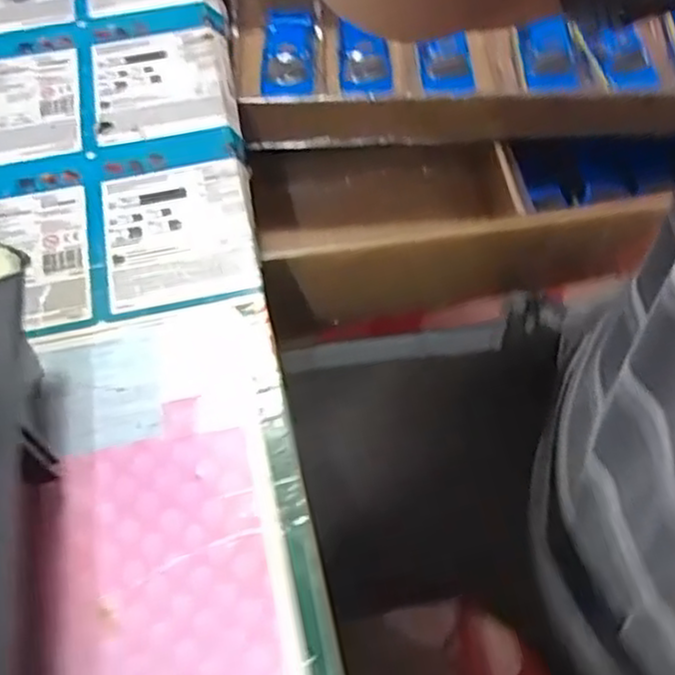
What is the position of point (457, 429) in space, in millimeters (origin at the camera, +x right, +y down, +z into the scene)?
(91, 67, 546)

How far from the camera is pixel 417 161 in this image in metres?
0.75

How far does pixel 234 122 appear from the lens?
55.7 cm

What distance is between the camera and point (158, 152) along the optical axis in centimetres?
53.0

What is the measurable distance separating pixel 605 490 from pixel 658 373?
3.15 inches

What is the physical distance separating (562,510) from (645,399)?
0.12 meters

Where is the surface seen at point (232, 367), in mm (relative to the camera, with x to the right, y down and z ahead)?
(-64, 17, 452)

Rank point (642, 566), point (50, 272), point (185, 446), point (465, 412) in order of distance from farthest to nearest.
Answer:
point (465, 412), point (50, 272), point (185, 446), point (642, 566)

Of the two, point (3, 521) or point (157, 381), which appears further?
point (157, 381)

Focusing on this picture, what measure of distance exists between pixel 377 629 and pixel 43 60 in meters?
0.83

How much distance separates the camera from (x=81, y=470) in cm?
42.2

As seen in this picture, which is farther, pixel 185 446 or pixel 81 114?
pixel 81 114

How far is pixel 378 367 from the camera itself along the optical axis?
57.2 centimetres

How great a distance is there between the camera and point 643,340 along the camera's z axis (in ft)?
1.11

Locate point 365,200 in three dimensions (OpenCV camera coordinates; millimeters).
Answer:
(31, -146, 753)

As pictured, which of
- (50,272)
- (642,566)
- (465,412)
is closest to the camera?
(642,566)

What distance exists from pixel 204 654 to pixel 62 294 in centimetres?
24.0

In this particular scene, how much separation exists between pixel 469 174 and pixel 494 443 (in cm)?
33.2

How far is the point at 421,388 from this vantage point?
0.56 m

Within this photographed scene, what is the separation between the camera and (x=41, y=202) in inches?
20.28

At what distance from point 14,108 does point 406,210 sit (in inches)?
15.15

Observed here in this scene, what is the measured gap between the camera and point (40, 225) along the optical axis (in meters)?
0.51

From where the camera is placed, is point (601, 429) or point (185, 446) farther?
point (185, 446)
